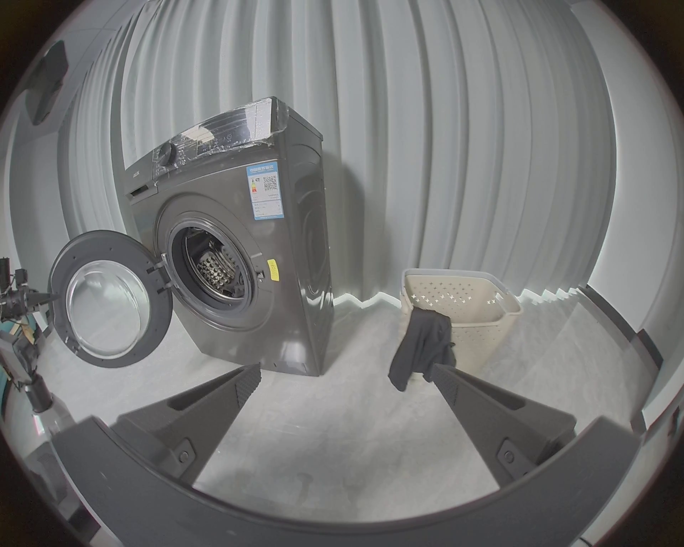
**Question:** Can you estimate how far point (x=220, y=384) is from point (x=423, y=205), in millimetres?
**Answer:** Roughly 905 mm

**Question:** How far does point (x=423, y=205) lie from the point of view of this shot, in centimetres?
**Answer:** Roughly 77.7 cm

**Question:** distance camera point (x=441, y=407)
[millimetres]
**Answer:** Roughly 507 mm

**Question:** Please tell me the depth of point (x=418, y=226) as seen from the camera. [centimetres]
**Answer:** Roughly 82.1 cm

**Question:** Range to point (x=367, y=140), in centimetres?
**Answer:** Roughly 65.8 cm

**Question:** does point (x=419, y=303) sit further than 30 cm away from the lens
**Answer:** Yes

